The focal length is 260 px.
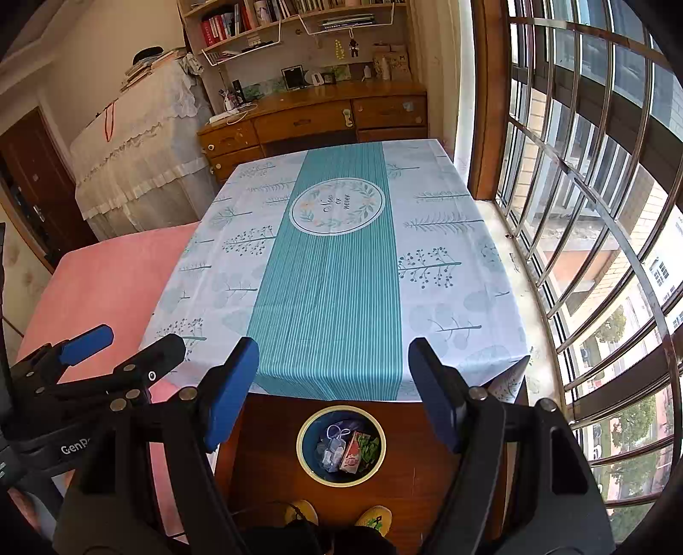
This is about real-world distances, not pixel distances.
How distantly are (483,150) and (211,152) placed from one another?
1341 millimetres

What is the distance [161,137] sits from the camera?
1122 mm

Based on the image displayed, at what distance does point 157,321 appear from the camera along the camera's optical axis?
1.405 feet

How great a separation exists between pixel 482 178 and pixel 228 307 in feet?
3.40

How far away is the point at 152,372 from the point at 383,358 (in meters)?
0.28

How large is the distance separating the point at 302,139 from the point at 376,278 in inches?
40.78

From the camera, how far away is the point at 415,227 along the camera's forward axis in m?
0.46

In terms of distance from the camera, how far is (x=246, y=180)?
71.8cm

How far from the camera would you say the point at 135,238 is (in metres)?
0.94

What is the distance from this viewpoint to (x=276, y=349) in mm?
355

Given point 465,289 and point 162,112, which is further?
point 162,112

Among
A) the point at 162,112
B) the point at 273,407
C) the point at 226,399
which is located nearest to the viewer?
the point at 226,399

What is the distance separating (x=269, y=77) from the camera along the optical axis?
130.5 centimetres

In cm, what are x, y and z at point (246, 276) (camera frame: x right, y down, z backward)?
(-15.9, 1.4, -46.0)

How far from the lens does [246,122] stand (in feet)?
3.65

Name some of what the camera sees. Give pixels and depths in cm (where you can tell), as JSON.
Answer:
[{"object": "red-and-white carton", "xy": [352, 457], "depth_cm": 63.3}, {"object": "barred window", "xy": [598, 192]}, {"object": "wooden desk", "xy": [312, 115], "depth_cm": 107.5}, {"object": "table", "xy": [448, 265], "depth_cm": 39.4}, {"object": "pink bed", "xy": [111, 273], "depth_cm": 81.4}, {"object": "round bin", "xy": [304, 427], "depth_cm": 63.1}]

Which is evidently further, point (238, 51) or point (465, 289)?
point (238, 51)

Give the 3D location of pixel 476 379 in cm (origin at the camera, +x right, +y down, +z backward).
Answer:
(20.4, 16.0, -31.3)
